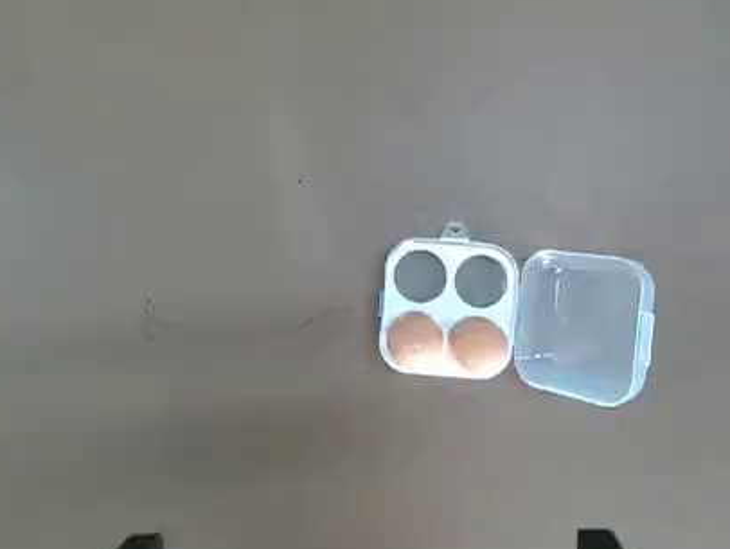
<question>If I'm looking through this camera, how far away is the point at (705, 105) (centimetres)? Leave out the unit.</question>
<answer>53.9</answer>
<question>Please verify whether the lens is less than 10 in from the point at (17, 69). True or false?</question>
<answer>false</answer>
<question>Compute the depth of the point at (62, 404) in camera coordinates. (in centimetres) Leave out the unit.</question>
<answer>58.7</answer>
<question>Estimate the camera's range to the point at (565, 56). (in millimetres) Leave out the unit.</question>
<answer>546</answer>
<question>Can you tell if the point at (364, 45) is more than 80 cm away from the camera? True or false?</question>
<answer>false</answer>
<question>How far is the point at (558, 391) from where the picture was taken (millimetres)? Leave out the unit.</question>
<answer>526</answer>
